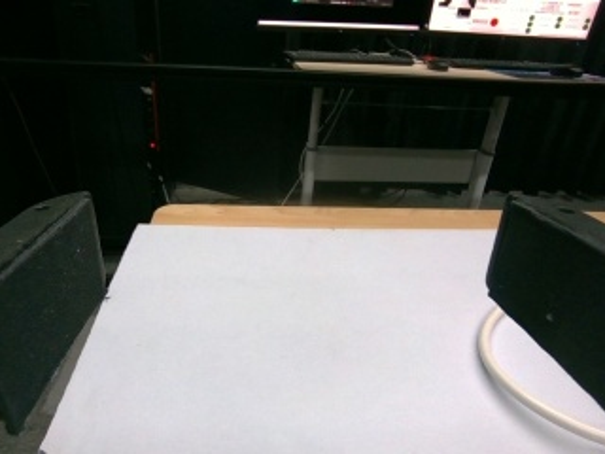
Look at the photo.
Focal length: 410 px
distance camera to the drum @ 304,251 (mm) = Not found
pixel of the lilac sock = Not in view
keyboard (x, y) = 350,57
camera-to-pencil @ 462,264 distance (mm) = Not visible
